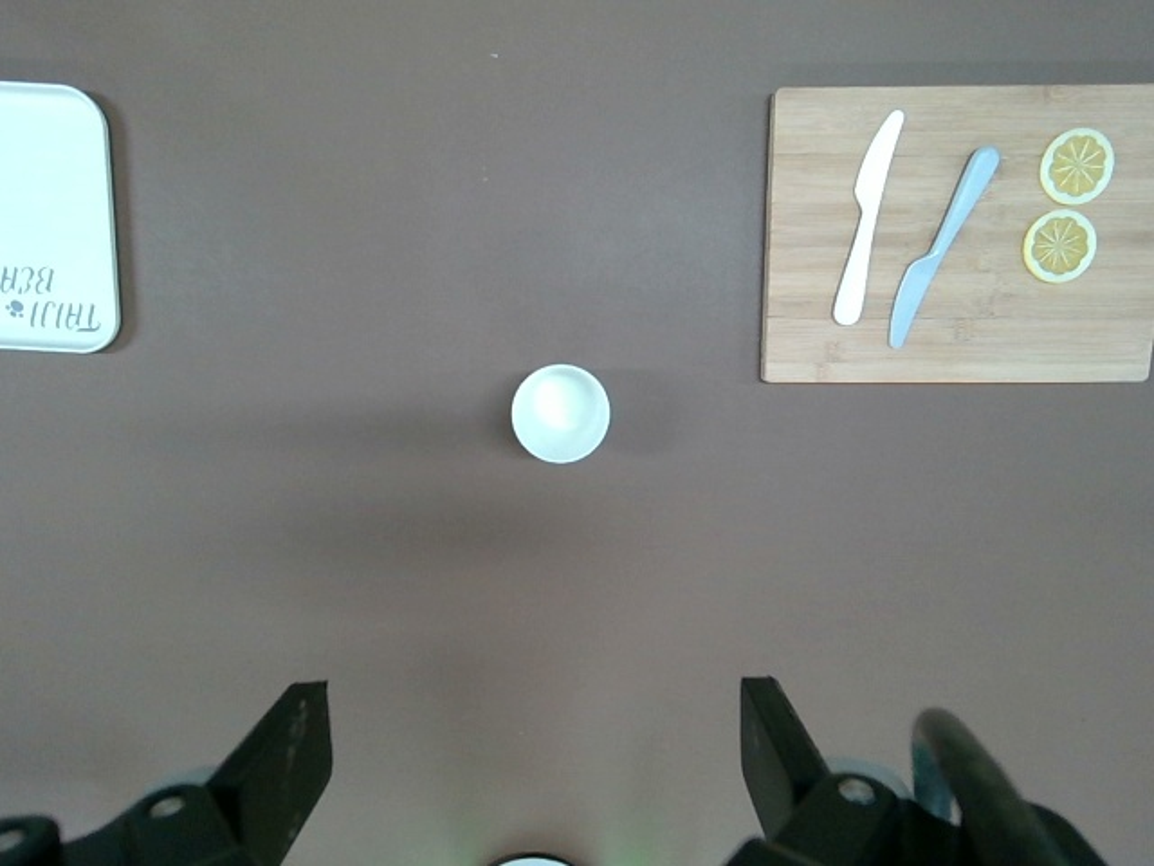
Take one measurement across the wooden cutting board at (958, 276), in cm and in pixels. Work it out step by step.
Actual span: about 24.0 cm
Endpoints: (958, 87), (958, 381)
Span in the image = 381 - 87 = 294 px
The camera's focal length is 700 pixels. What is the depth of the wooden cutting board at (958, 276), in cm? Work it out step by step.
Distance = focal length * actual span / span in the image = 700 * 24.0 / 294 = 57.1 cm
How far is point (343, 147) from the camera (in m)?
0.588
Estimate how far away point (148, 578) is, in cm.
65.8
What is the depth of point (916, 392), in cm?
61.3
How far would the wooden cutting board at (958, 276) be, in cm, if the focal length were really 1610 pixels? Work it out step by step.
Distance = focal length * actual span / span in the image = 1610 * 24.0 / 294 = 131.4 cm
